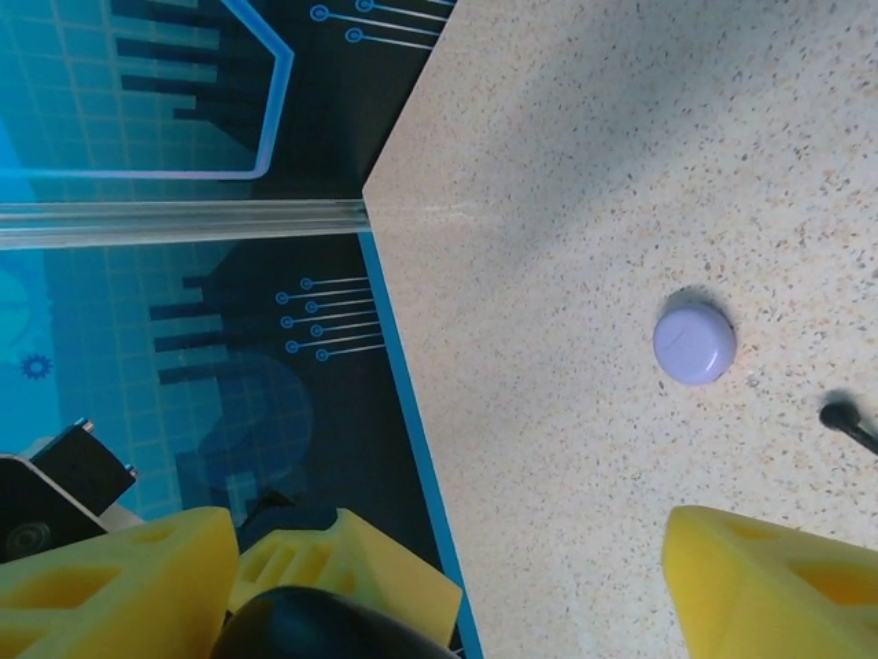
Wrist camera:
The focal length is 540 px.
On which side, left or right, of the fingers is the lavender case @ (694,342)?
Right
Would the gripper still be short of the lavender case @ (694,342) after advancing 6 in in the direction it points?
Yes
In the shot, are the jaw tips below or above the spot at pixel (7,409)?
Below
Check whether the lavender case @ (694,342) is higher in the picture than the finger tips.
Yes
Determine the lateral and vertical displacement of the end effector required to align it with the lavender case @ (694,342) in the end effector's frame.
Right: 5.7 in and down: 2.7 in
